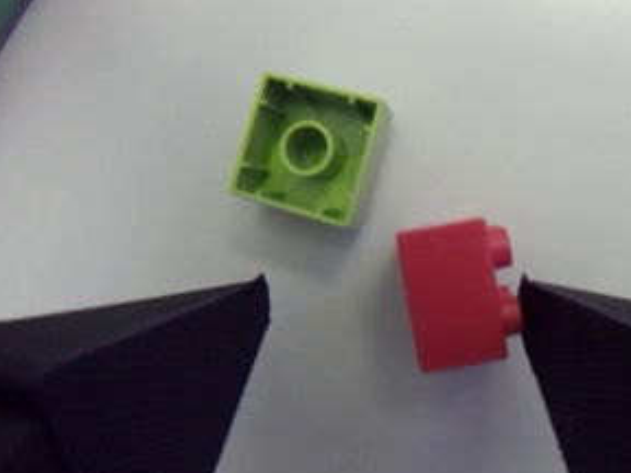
- Find the distance between the spot at (386, 353) and the camera. (Unit: centimetres) Tell me briefly.
- Measured from the camera, the spot at (386, 353) is 13.7 cm away.
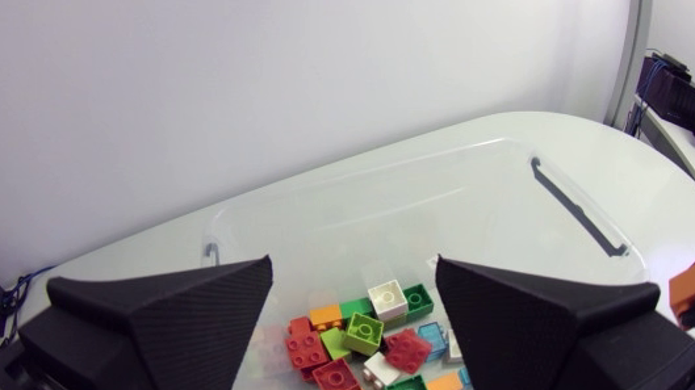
- Find the distance between the bricks @ (364, 331) and the camera. (Unit: centimetres) Tell me briefly.
- Measured from the camera, the bricks @ (364, 331) is 26.5 cm away.
